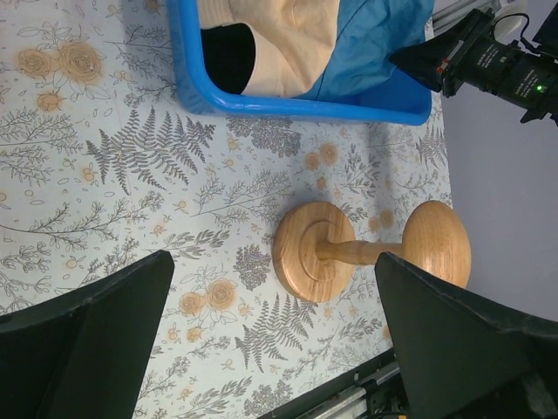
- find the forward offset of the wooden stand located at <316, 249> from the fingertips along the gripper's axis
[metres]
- about 0.201 metres
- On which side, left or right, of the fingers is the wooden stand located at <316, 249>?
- right
